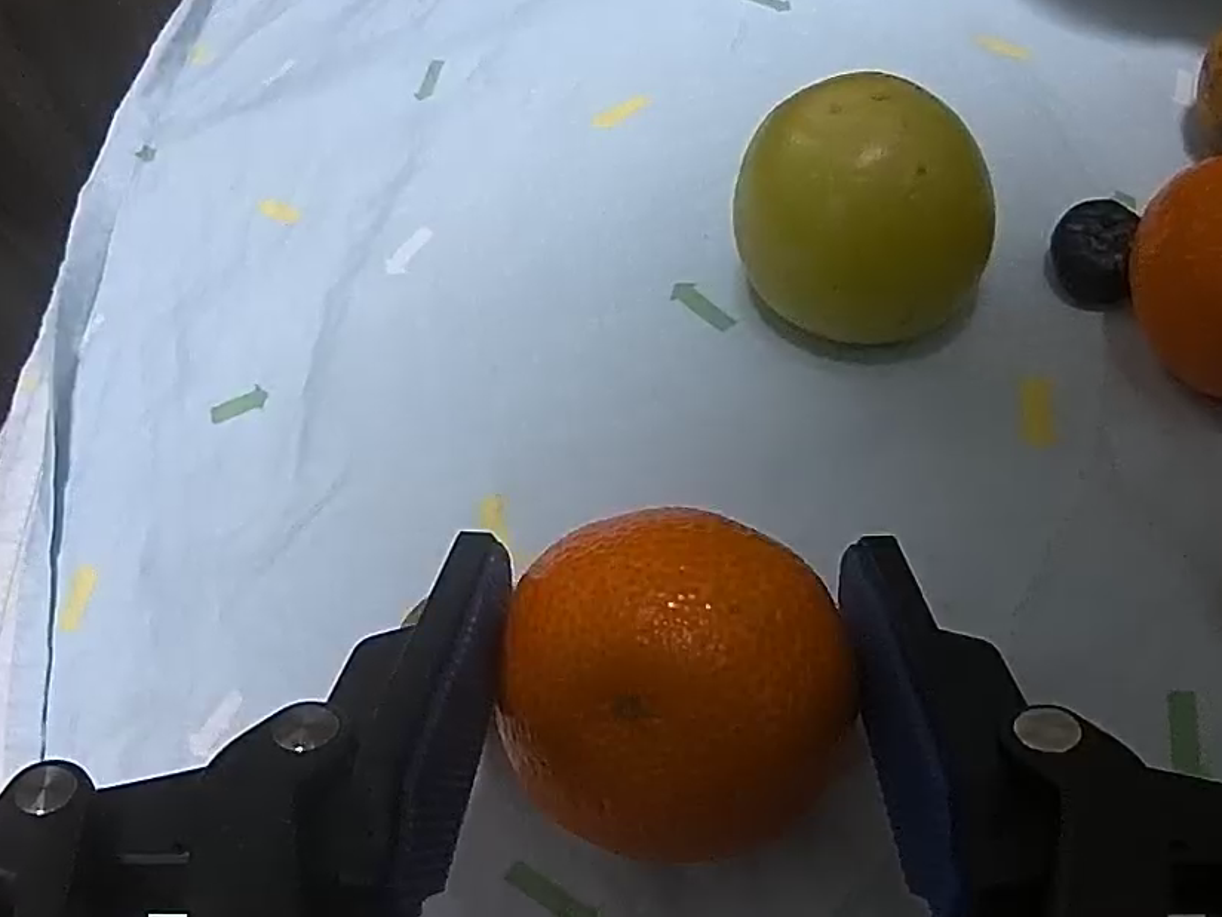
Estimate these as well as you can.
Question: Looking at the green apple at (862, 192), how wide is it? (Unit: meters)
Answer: 0.045 m

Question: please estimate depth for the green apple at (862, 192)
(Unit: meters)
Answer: 0.144 m

